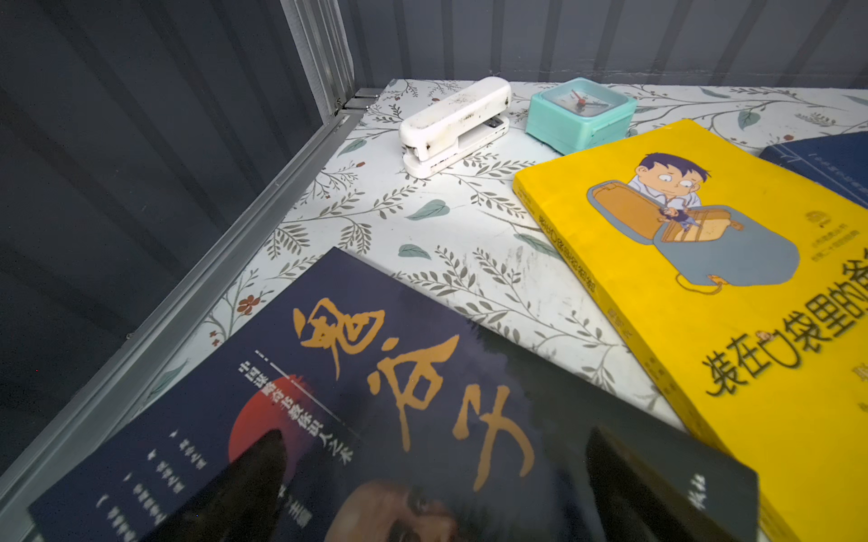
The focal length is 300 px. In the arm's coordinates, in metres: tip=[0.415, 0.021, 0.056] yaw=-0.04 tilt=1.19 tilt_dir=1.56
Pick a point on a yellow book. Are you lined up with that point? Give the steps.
Yellow book: pixel (715, 253)
Spot straight below the gripper: (439, 462)
Offset right in the image ≈ 0.149 m
Offset up in the image ≈ 0.087 m
Image right, in the arm's axes = (cos(yaw), sin(yaw)) = (cos(-0.04), sin(-0.04)) = (0.999, -0.040)
Image up, in the arm's axes = (-sin(yaw), cos(yaw)) = (0.040, 0.999)
Move = offset right × image right + offset up × image up = 0.149 × (0.999, -0.040) + 0.087 × (0.040, 0.999) = (0.152, 0.081) m
Target = tip + move = (0.415, 0.021) + (0.152, 0.081) = (0.567, 0.102) m
Distance to move = √(0.152² + 0.081²) = 0.172 m
Lined up (within 0.02 m)? 0.172 ≥ 0.02, so no
